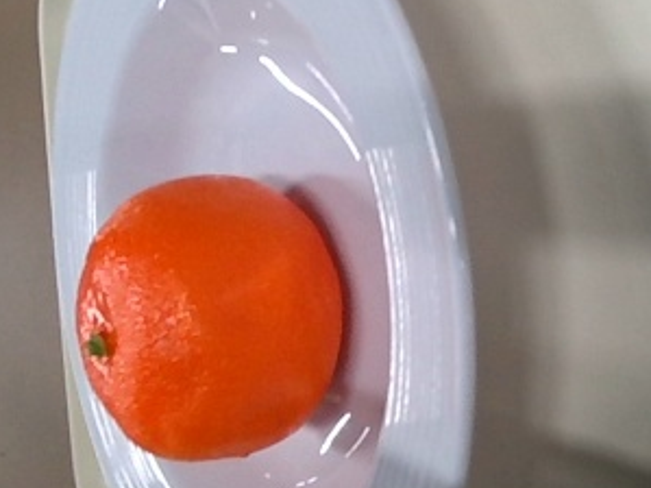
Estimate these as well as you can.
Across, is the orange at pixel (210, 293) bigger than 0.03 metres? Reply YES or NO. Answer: YES
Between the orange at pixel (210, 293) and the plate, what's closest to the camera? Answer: the orange
